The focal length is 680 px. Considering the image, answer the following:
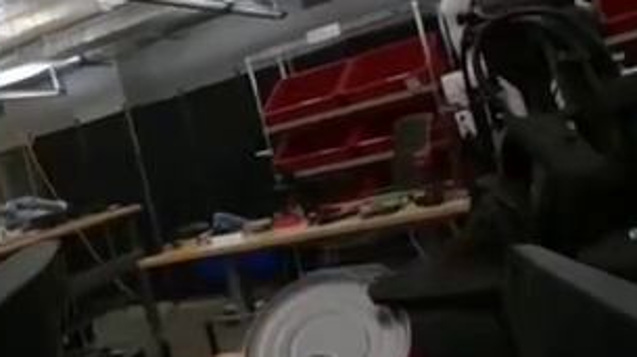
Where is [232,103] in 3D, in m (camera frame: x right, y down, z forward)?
(-0.559, -0.483, 4.295)

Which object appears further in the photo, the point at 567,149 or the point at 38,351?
the point at 567,149

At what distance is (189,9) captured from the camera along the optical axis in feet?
15.598

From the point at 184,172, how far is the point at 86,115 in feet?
3.671

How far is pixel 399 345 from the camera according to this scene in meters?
0.331

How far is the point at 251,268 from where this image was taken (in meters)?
3.417

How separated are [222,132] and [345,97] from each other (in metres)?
1.035

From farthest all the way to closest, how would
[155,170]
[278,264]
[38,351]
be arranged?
1. [155,170]
2. [278,264]
3. [38,351]

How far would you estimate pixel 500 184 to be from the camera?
359mm

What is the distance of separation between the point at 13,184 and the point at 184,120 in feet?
4.705

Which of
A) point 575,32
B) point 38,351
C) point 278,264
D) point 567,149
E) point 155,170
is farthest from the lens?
point 155,170

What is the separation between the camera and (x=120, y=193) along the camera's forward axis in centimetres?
451.3

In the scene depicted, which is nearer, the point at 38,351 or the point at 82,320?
the point at 38,351

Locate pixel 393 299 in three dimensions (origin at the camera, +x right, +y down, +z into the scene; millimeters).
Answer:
(35, 59, 338)

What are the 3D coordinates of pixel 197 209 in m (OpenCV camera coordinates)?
(-0.785, 0.200, 4.284)

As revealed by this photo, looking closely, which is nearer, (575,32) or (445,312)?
(445,312)

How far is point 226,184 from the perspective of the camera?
13.926 ft

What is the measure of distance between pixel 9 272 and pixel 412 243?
10.126 feet

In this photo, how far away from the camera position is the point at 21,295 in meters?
0.083

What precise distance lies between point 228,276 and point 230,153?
125.1 centimetres

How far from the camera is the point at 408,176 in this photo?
3.137 m

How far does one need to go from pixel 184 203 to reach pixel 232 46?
129.0 centimetres

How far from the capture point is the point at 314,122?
3.682 metres
